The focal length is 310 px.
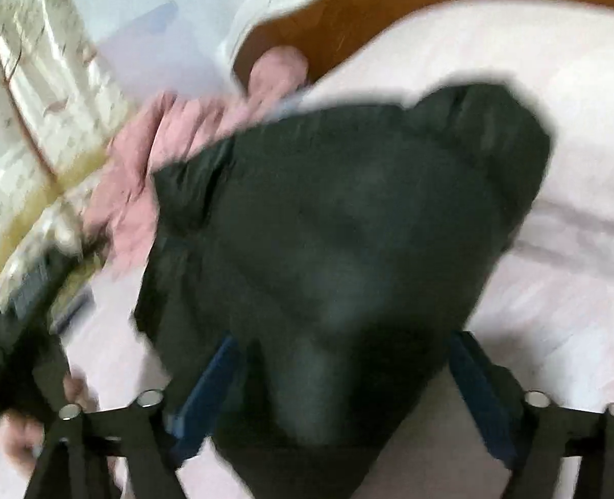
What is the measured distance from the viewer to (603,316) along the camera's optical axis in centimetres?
11.7

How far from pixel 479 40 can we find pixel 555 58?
0.08 meters

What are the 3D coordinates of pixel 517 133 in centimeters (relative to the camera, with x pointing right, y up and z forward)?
(12.3, 7.0, 14.6)

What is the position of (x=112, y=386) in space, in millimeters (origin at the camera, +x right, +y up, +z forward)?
(-295, -200, 368)

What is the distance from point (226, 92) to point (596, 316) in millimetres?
1449

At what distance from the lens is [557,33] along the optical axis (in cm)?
14.5

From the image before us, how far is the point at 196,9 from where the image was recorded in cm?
105.4

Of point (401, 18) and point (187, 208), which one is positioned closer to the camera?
point (187, 208)

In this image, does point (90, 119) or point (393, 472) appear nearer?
point (393, 472)

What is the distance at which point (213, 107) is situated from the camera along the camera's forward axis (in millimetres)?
729

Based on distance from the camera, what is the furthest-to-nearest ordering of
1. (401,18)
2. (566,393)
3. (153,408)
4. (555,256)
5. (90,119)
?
(90,119) → (401,18) → (555,256) → (566,393) → (153,408)

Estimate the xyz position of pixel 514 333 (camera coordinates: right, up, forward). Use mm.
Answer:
(124, -51, 154)

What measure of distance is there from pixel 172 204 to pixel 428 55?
0.876 feet

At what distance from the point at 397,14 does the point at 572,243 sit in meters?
0.61

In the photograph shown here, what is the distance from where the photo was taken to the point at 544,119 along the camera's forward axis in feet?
0.47

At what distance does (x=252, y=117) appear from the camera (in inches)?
28.50

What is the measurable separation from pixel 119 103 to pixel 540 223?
4.406 feet

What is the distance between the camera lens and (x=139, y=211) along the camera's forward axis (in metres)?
0.81

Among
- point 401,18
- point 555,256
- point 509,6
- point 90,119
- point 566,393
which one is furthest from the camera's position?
point 90,119

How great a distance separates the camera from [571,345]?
0.12 meters

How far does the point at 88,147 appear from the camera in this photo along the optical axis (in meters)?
0.95

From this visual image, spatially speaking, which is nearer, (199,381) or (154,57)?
(199,381)

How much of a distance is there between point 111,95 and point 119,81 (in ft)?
0.23
